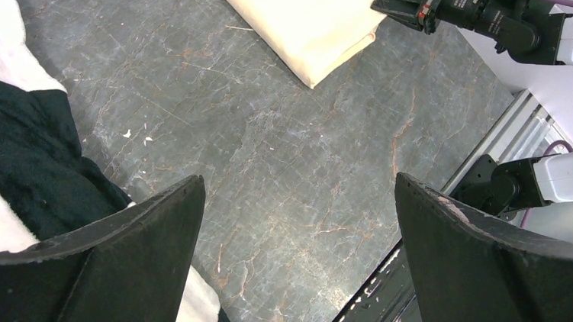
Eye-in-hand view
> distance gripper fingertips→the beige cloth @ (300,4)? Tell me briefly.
Around 407 mm, I'd say.
